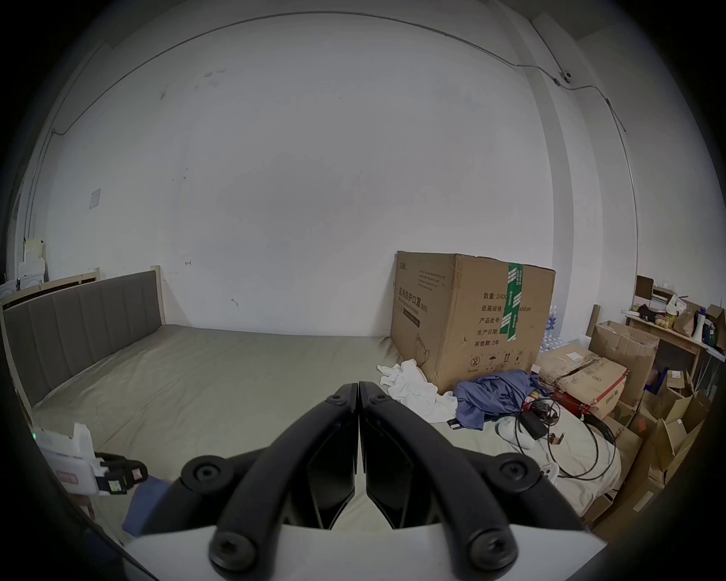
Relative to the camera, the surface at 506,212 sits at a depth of 121 cm.
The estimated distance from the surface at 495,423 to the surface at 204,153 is 191 cm.
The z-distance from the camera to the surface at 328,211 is 109 cm.
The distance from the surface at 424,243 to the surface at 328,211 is 57 cm.
